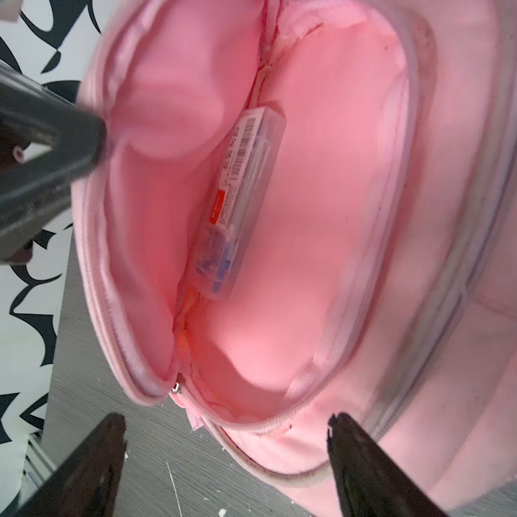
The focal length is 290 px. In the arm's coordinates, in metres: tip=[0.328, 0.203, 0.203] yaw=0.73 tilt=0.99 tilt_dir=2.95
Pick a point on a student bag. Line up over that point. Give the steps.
Student bag: pixel (504, 224)
Going straight down, the gripper lands at: (227, 425)
Gap right in the picture ≈ 0.078 m
Gap up in the picture ≈ 0.060 m
Picture right, in the arm's axes = (cos(yaw), sin(yaw)) = (cos(0.73), sin(0.73)) = (0.745, 0.667)
Picture up, in the arm's axes = (-sin(yaw), cos(yaw)) = (-0.667, 0.745)
Move = gap right × picture right + gap up × picture up = 0.078 × (0.745, 0.667) + 0.060 × (-0.667, 0.745) = (0.018, 0.097) m
Target = tip + move = (0.328, 0.203) + (0.018, 0.097) = (0.346, 0.300) m
Distance to move = √(0.018² + 0.097²) = 0.099 m
Lined up before the move (within 0.02 m)? 0.099 ≥ 0.02, so no
